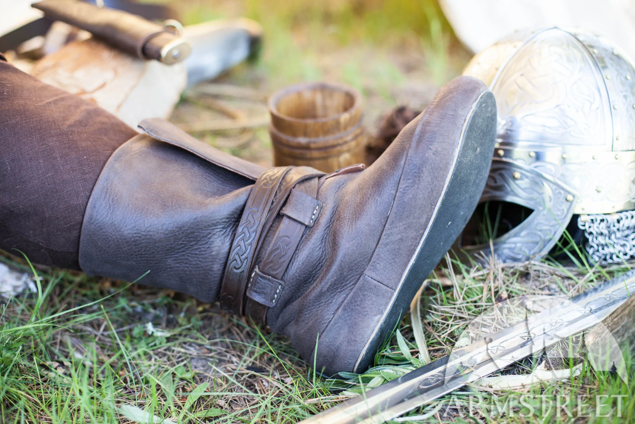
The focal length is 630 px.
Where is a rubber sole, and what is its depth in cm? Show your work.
Pixel: (444, 215)
Opposite edges: (364, 369), (492, 95)
Size in the image = √((492 − 364)² + (369 − 95)²) = 302 px
Actual size ≈ 25.4 cm
Distance from the camera = focal length × actual size ÷ size in the image = 630 × 25.4 ÷ 302 = 53.0 cm
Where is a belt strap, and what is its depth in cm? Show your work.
Pixel: (257, 229)
Opposite edges: (223, 305), (286, 166)
Size in the image = √((286 − 223)² + (305 − 166)²) = 153 px
Actual size ≈ 12.9 cm
Distance from the camera = focal length × actual size ÷ size in the image = 630 × 12.9 ÷ 153 = 53.1 cm
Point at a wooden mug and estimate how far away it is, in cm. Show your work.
Pixel: (317, 126)
Opposite edges: (271, 117), (365, 136)
Size in the image = √((365 − 271)² + (136 − 117)²) = 96 px
Actual size ≈ 10.8 cm
Distance from the camera = focal length × actual size ÷ size in the image = 630 × 10.8 ÷ 96 = 70.9 cm
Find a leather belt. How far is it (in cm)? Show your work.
Pixel: (282, 246)
Opposite edges: (237, 314), (299, 166)
Size in the image = √((299 − 237)² + (314 − 166)²) = 160 px
Actual size ≈ 13.5 cm
Distance from the camera = focal length × actual size ÷ size in the image = 630 × 13.5 ÷ 160 = 53.2 cm
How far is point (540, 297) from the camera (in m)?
0.584
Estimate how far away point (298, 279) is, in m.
0.534
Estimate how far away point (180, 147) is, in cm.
56.1
